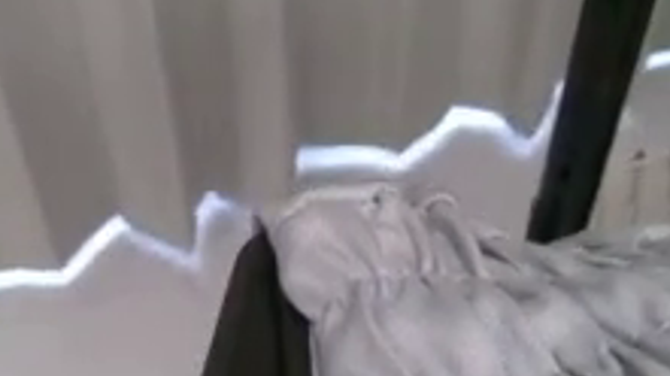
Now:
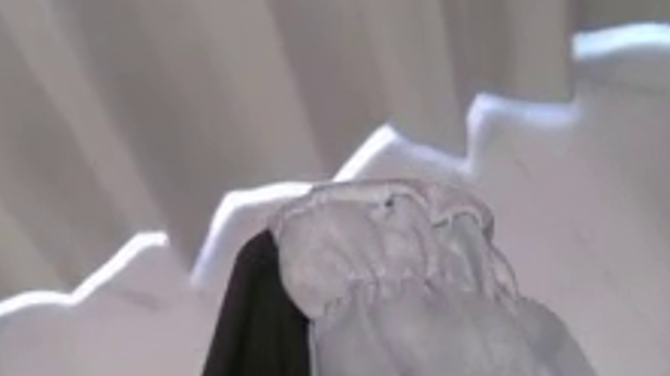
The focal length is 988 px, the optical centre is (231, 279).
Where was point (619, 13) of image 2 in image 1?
[340, 131]
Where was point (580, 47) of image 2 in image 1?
[303, 159]
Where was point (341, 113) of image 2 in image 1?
[72, 205]
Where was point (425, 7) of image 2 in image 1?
[162, 112]
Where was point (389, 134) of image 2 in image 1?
[120, 226]
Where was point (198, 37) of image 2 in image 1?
out of view
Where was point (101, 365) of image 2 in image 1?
out of view
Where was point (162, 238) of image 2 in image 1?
out of view
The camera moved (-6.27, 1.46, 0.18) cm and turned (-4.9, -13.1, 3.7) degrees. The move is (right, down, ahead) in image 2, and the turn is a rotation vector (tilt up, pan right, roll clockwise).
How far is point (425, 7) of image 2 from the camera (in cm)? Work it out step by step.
Same point in image 1: (162, 112)
Lens distortion: small
Corrected for the turn = (162, 112) rotated by (4.9, 13.1, -3.7) degrees = (376, 19)
Shift in x = 376 − 425 = -49 px
Pixels from centre = 376 − 231 = 145 px
Depth = (focal length × move right − pixels from centre × move ahead) / shift = (988 × (-6.27) − 145 × 0.18) / (-49) = (-6194.76 − 26.1) / (-49) = -6220.86 / (-49) = 127.0 cm
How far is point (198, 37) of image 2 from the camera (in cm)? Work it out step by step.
Same point in image 1: out of view, so can't triangulate
Depth by eye ≈ 124.6 cm
